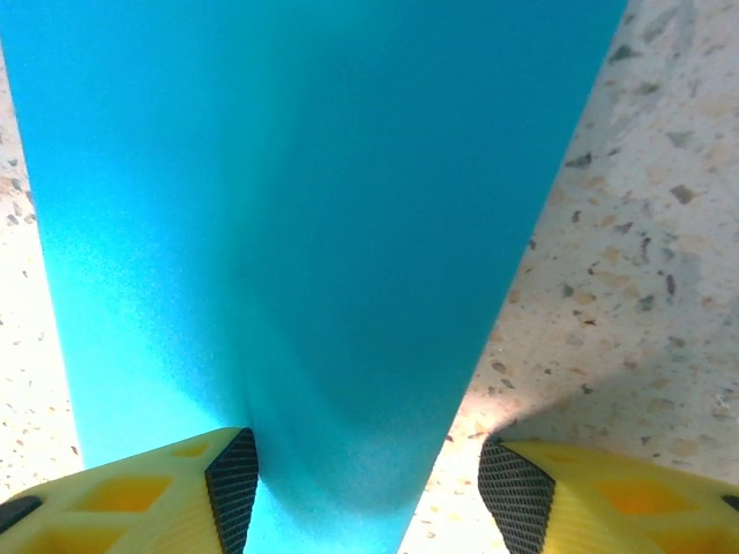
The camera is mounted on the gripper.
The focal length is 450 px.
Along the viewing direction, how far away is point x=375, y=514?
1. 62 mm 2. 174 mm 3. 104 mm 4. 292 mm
3
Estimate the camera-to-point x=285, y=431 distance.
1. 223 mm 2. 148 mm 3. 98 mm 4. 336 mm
3
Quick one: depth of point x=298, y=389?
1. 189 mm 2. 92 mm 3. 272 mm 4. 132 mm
2
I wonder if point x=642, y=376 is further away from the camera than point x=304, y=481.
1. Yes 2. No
2
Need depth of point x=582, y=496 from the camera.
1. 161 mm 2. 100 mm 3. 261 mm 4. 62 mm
4
